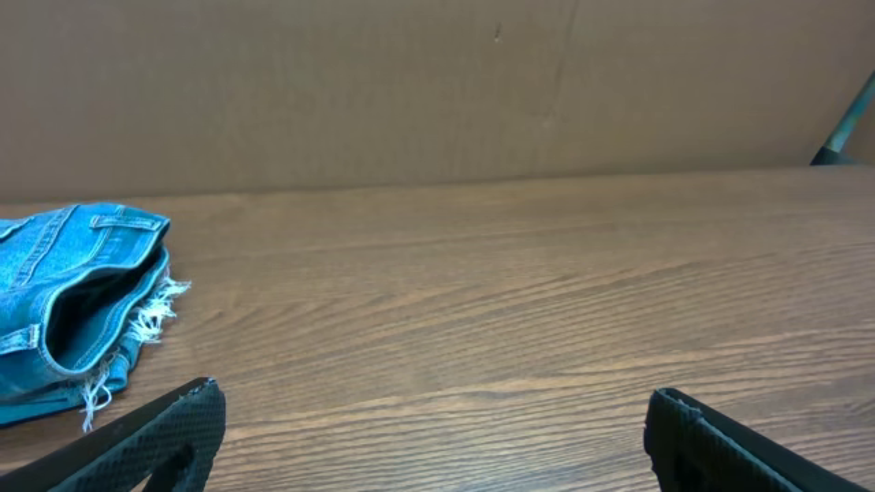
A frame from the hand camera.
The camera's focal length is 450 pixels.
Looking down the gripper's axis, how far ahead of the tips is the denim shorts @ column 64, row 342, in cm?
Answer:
Approx. 14.9 cm.
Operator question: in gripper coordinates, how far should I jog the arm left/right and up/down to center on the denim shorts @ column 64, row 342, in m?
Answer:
0.233 m left, 0.102 m down.
